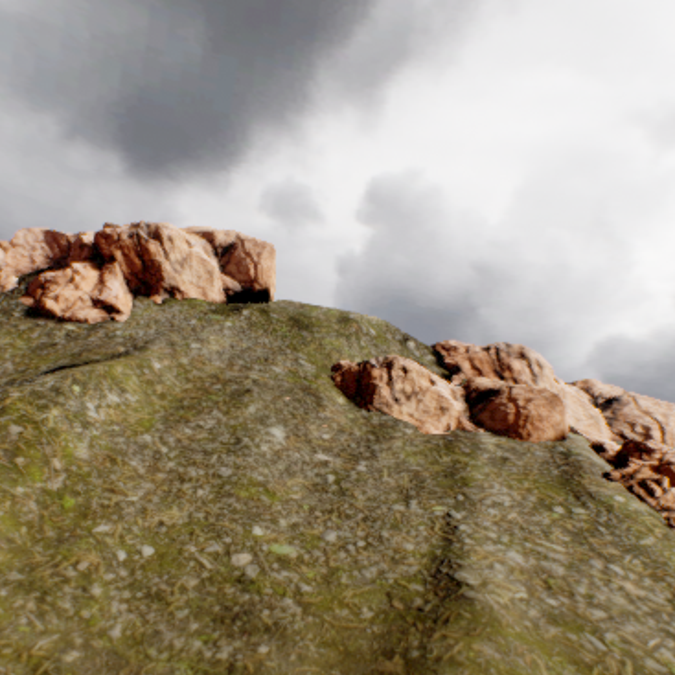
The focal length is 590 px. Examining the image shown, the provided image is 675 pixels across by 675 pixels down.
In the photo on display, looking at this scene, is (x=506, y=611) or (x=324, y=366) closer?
(x=506, y=611)

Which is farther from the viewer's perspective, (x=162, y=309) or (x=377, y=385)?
(x=162, y=309)

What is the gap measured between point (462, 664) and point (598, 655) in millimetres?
7607

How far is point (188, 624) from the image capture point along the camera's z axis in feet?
89.8

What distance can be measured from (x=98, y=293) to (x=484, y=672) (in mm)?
67626

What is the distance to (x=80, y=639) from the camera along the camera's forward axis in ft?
83.3

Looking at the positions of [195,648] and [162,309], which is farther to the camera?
[162,309]

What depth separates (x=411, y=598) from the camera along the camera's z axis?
30.2m

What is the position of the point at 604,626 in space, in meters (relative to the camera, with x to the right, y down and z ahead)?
(13.93, 15.23, 29.89)

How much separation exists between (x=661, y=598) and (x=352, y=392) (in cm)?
3588

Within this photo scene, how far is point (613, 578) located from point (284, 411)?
3075cm

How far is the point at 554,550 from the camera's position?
36889 millimetres

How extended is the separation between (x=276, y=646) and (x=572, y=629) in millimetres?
15150

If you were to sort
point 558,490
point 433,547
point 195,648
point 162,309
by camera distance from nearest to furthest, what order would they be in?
1. point 195,648
2. point 433,547
3. point 558,490
4. point 162,309

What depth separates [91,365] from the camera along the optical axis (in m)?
55.3

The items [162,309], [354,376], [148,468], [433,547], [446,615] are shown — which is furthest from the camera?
[162,309]

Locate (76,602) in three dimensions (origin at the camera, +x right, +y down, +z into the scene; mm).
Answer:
(-13454, 13618, 27823)

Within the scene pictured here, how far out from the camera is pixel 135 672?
2390cm

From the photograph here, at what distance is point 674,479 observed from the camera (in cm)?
5184

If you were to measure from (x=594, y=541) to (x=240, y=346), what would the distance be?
45.6 metres

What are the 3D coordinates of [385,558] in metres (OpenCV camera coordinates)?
(2.86, 13.52, 34.45)

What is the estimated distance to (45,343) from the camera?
6639cm

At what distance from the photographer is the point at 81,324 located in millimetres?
71972
